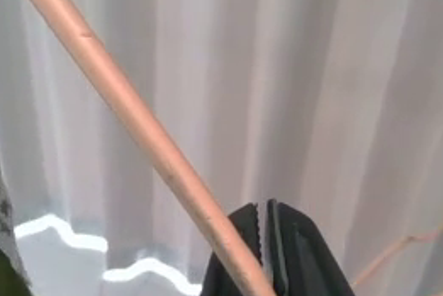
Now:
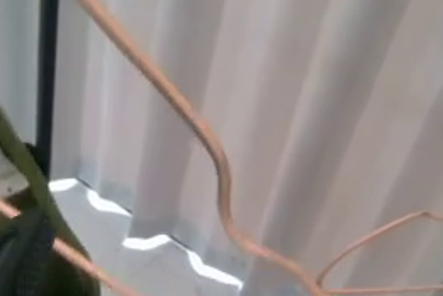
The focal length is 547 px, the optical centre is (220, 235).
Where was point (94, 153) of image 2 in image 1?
[59, 189]
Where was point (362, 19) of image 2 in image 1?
[298, 8]
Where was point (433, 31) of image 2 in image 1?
[371, 7]
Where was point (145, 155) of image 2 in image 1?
[110, 184]
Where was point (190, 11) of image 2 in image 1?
[125, 32]
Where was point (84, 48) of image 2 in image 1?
[27, 89]
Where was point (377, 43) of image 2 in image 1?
[318, 29]
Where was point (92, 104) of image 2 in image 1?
[48, 143]
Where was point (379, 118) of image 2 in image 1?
[335, 103]
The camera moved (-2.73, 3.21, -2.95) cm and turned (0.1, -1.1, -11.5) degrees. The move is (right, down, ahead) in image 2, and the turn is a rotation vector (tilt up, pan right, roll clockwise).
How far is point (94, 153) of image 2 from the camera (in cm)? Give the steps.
Same point in image 1: (59, 189)
Lens distortion: small
Corrected for the turn = (59, 189) rotated by (-0.1, 1.1, 11.5) degrees = (83, 160)
Parallax in x = 83 − 94 = -11 px
Pixels from centre = 83 − 220 = -137 px
Depth = (focal length × move right − pixels from centre × move ahead) ÷ parallax = (547 × (-2.73) − (-137) × (-2.95)) ÷ (-11) = (-1493.31 − 404.15) ÷ (-11) = -1897.46 ÷ (-11) = 172.5 cm
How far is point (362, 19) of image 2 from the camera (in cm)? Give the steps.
Same point in image 1: (298, 8)
Lens distortion: small
Corrected for the turn = (298, 8) rotated by (-0.1, 1.1, 11.5) degrees = (352, 29)
Parallax in x = 352 − 362 = -10 px
Pixels from centre = 352 − 220 = 132 px
Depth = (focal length × move right − pixels from centre × move ahead) ÷ parallax = (547 × (-2.73) − 132 × (-2.95)) ÷ (-10) = (-1493.31 − (-389.4)) ÷ (-10) = -1103.91 ÷ (-10) = 110.4 cm
